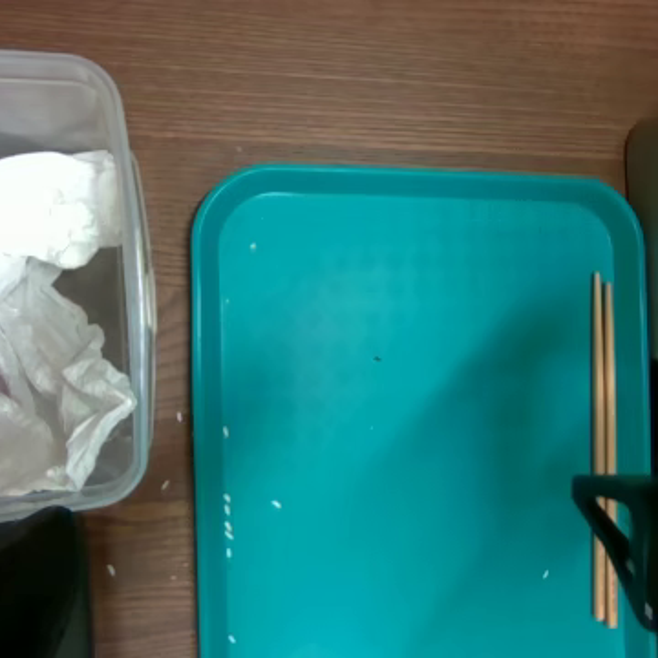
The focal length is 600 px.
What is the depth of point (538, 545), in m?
0.402
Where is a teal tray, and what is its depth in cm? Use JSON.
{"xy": [392, 304], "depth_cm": 38.2}
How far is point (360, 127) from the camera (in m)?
0.384
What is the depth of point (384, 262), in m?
0.382
